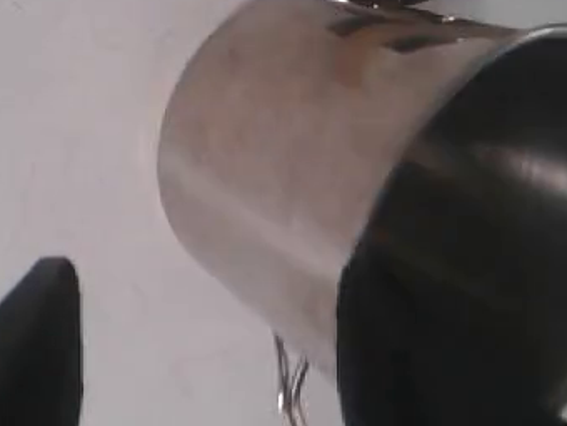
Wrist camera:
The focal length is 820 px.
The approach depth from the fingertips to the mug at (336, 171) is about 3cm.
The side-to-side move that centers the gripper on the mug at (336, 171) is 2cm to the right.
